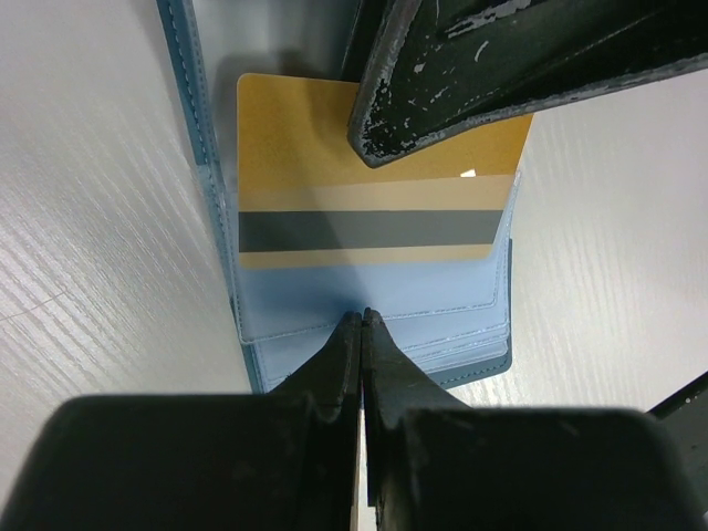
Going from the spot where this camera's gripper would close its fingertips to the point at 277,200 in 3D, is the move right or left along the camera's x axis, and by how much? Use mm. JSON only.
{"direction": "left", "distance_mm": 24}

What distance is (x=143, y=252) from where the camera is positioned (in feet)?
0.414

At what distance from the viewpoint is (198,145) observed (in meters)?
0.121

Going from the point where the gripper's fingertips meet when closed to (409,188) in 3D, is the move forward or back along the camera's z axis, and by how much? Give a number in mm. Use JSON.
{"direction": "back", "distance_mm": 20}

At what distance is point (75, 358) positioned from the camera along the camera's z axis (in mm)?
130

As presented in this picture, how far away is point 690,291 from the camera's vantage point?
8.60 inches

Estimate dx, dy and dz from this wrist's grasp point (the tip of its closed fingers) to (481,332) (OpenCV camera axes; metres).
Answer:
(0.048, 0.007, 0.025)

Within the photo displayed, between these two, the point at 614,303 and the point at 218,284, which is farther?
the point at 614,303

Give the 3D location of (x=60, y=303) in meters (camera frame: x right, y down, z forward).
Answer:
(-0.086, 0.011, 0.123)

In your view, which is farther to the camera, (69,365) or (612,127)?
(612,127)

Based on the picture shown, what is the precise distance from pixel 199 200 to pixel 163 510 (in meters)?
0.109

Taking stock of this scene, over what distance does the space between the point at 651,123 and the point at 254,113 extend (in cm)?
15.8

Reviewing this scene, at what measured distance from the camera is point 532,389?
0.669ft

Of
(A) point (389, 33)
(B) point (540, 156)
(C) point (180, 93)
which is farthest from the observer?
(B) point (540, 156)

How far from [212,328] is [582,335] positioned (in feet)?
0.542

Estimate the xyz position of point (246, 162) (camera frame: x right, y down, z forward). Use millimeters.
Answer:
(-29, -27, 111)

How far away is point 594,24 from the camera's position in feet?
0.264

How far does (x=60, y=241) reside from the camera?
118 millimetres

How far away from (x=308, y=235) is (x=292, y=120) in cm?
3.4

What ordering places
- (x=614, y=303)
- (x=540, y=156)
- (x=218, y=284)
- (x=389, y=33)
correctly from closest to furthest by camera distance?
(x=389, y=33) → (x=218, y=284) → (x=540, y=156) → (x=614, y=303)

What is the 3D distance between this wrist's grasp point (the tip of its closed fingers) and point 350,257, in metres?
0.025

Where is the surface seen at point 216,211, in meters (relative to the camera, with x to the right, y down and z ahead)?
(-0.043, -0.016, 0.129)

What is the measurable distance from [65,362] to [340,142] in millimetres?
105

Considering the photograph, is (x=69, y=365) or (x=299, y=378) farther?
(x=69, y=365)

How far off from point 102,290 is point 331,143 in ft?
0.261

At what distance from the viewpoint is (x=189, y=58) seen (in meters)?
0.112

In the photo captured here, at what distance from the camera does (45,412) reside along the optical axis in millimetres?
133
